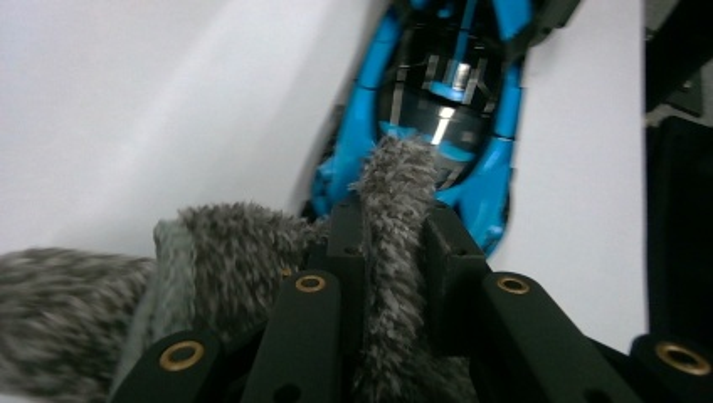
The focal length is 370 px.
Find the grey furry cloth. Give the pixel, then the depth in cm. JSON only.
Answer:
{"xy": [396, 227], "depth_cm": 8.7}

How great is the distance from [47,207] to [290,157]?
0.274 feet

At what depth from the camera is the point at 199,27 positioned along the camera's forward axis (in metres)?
0.158

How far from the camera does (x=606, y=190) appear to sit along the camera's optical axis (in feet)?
0.530

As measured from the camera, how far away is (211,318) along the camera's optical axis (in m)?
0.086

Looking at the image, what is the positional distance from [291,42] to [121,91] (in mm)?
72

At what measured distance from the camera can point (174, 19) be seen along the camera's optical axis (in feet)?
0.516

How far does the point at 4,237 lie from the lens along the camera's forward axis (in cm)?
11.8

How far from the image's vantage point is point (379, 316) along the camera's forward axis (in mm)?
79

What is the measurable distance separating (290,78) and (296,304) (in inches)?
4.61

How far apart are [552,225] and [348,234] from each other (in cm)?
10.7

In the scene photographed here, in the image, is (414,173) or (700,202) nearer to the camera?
(414,173)

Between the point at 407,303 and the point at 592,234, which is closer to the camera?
the point at 407,303

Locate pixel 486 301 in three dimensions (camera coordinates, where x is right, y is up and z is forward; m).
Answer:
(0.024, -0.019, 0.067)

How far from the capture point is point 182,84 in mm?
147

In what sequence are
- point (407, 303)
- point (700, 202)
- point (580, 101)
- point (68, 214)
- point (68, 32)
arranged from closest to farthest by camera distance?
point (407, 303) → point (68, 214) → point (68, 32) → point (580, 101) → point (700, 202)

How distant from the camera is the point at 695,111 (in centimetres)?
111.8

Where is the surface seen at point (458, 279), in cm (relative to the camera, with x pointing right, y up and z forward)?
(2.1, -1.6, 7.4)
